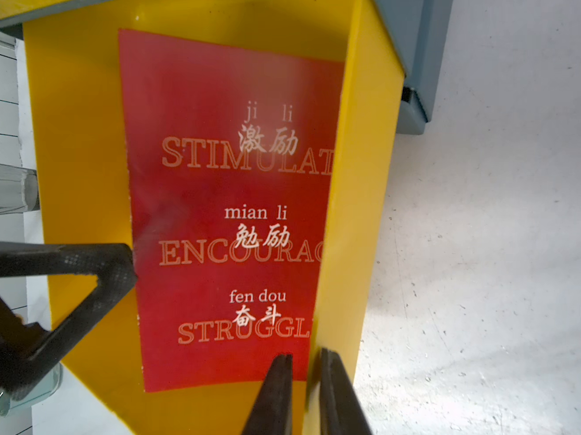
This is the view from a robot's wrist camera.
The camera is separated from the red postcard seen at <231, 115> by 11.6 centimetres.
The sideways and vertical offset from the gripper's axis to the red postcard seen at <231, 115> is 3.0 centimetres to the left and 6.4 centimetres up.
